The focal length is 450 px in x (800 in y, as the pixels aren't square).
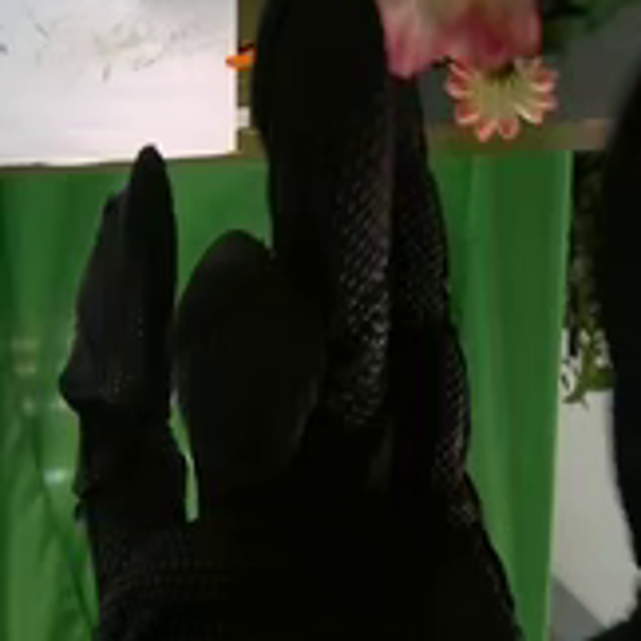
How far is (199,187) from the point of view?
1.197 m

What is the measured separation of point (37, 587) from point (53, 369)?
0.362 meters

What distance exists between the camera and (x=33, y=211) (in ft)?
3.866

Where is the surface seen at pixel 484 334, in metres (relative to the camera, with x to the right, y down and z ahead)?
(0.521, 0.024, 1.463)

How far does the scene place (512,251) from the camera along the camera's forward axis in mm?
1431

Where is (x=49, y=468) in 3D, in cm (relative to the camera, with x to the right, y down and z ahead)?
(-76.2, 23.4, 120.7)

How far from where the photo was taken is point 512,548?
148.3cm

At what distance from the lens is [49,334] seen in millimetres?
1189

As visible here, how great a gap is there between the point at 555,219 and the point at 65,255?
1.436 metres

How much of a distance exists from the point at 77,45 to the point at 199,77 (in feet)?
0.172

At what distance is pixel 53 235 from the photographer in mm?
1181

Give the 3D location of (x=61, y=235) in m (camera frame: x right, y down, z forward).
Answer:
(-0.716, -0.132, 1.181)

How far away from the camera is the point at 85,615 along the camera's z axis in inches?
49.17

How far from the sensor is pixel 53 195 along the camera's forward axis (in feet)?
3.859

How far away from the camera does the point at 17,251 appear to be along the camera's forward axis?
3.883 feet

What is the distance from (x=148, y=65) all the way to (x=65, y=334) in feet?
3.918

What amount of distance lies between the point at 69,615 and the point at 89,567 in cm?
10.3

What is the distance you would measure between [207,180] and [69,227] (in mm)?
389
